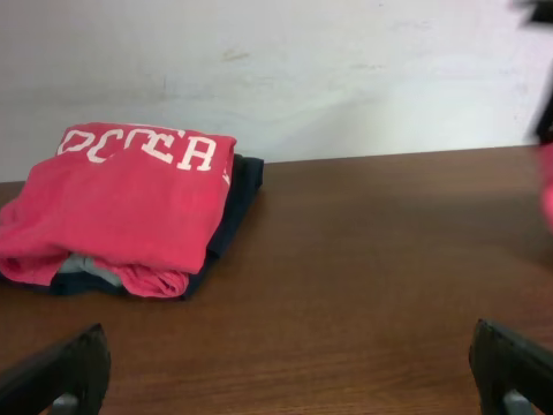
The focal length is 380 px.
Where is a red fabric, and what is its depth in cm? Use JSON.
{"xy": [119, 203], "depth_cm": 34.3}
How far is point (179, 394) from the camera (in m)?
0.271
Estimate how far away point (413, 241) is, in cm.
42.0
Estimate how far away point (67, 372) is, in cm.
7.8
